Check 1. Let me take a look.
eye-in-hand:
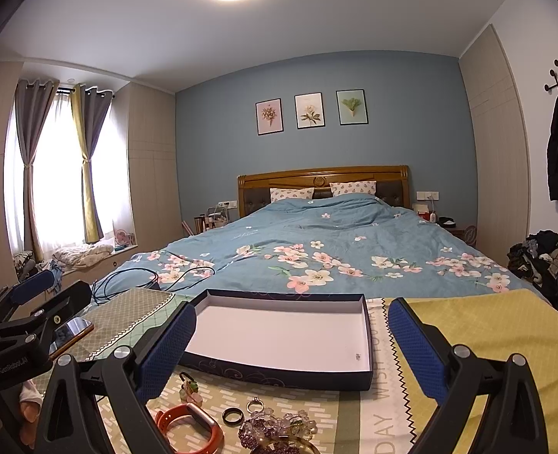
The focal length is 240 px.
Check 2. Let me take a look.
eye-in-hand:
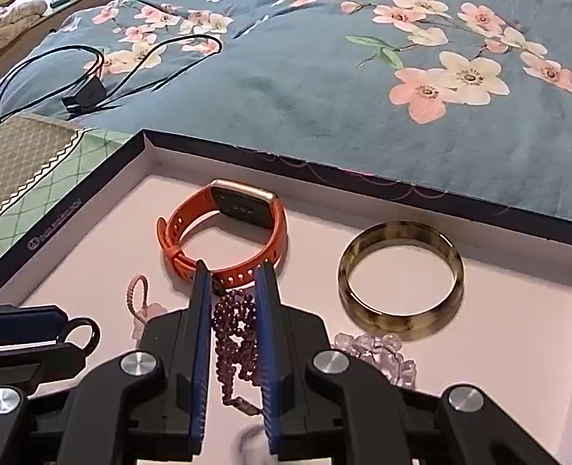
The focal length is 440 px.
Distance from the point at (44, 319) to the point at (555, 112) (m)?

0.48 m

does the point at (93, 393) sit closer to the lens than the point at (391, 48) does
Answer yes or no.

yes

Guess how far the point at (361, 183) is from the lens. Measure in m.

Roughly 0.23 m.

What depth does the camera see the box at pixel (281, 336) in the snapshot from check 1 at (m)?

About 0.33 m.

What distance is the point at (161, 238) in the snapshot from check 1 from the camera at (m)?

Close to 2.65 m.

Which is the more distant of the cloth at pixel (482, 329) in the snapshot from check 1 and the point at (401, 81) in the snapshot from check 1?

The point at (401, 81) in the snapshot from check 1 is the more distant one.

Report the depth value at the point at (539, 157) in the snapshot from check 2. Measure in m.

0.35 m or so.

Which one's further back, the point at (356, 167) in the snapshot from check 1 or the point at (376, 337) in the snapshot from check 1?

the point at (356, 167) in the snapshot from check 1

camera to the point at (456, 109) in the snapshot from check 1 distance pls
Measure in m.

Maybe 1.78 m.

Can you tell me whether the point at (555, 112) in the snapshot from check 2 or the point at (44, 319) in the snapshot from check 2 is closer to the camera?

That would be the point at (44, 319) in the snapshot from check 2.

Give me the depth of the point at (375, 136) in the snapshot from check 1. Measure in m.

The depth is 2.14 m.

